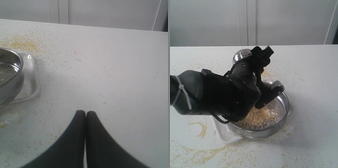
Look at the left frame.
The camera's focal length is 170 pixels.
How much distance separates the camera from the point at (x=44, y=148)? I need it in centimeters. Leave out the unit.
28.1

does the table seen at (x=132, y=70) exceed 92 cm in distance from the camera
no

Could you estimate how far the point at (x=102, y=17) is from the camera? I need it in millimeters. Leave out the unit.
991

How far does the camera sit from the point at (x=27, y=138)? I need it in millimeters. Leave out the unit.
294

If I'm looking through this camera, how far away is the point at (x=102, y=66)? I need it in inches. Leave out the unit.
18.4

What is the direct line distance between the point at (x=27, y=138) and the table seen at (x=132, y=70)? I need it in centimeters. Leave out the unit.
30.2

